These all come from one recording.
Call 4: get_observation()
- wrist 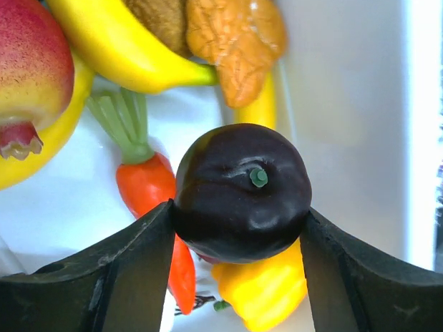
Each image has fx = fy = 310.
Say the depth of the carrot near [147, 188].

Approx. 21 centimetres

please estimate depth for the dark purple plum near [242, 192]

Approx. 12 centimetres

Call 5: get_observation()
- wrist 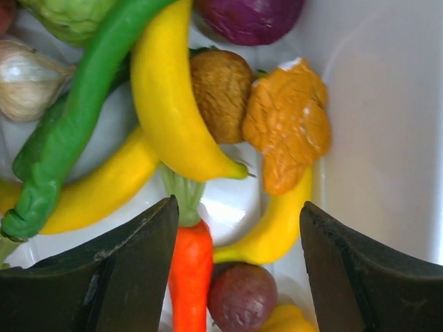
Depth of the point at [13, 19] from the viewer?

Approx. 21 centimetres

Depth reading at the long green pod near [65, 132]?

Approx. 19 centimetres

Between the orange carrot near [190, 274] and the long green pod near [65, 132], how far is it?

Approx. 13 centimetres

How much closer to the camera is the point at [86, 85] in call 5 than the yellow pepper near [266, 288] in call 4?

6 centimetres

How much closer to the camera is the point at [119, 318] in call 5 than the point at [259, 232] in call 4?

3 centimetres

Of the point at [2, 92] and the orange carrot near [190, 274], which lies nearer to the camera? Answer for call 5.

The point at [2, 92]

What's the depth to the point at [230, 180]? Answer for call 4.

Approx. 12 centimetres

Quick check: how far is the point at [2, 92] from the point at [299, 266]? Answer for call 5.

Approx. 26 centimetres

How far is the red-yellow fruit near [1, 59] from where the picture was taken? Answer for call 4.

Approx. 13 centimetres

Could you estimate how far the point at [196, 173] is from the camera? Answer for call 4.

Approx. 12 centimetres

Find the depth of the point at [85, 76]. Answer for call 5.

Approx. 18 centimetres

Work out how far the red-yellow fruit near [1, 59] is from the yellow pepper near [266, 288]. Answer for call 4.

Approx. 22 centimetres

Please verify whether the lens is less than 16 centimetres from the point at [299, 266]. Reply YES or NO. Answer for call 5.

NO

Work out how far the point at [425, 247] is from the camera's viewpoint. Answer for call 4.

Approx. 15 centimetres

